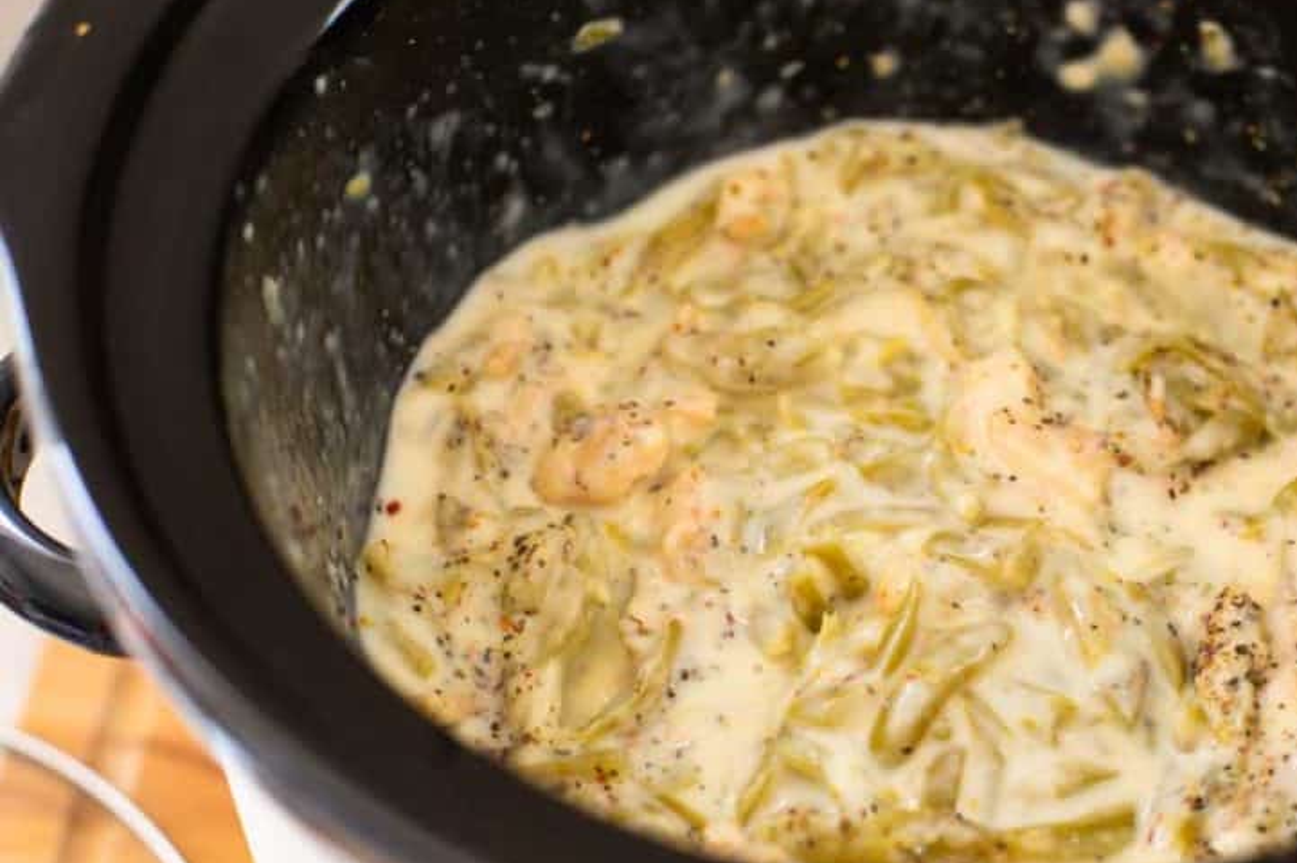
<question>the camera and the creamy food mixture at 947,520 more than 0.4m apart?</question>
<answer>yes</answer>
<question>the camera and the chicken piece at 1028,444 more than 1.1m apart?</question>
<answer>no</answer>
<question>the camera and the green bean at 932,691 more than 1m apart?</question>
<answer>no</answer>
